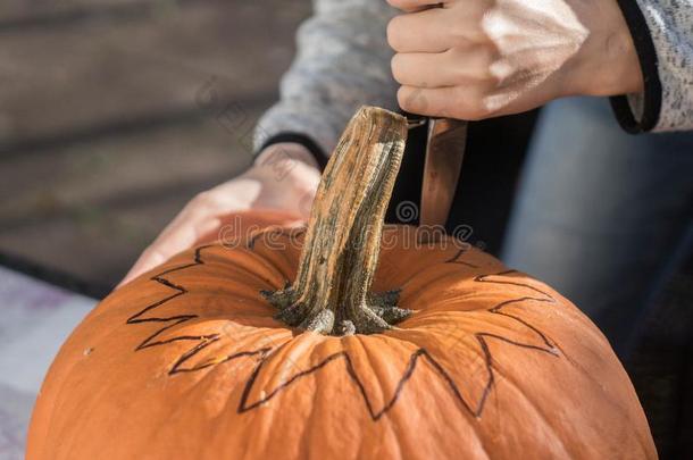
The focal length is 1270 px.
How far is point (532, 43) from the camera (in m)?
0.677
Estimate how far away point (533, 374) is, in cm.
57.2
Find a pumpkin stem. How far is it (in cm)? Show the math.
Location: (348, 234)
Endpoints: (325, 332), (377, 109)
Size in pixels = √((377 − 325)² + (332 − 109)²) = 229 px
True size ≈ 11.1 cm
Distance from the camera = focal length × true size ÷ size in pixels = 1270 × 11.1 ÷ 229 = 61.6 cm
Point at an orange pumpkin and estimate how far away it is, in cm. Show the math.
Location: (332, 350)
Endpoints: (59, 354), (604, 345)
Size in pixels = √((604 − 59)² + (354 − 345)²) = 545 px
True size ≈ 25.0 cm
Distance from the camera = focal length × true size ÷ size in pixels = 1270 × 25.0 ÷ 545 = 58.3 cm
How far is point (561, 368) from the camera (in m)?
0.579
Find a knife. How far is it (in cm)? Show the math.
Location: (441, 167)
Endpoints: (433, 225), (448, 118)
Size in pixels = √((448 − 433)² + (225 − 118)²) = 108 px
True size ≈ 5.6 cm
Distance from the camera = focal length × true size ÷ size in pixels = 1270 × 5.6 ÷ 108 = 65.9 cm
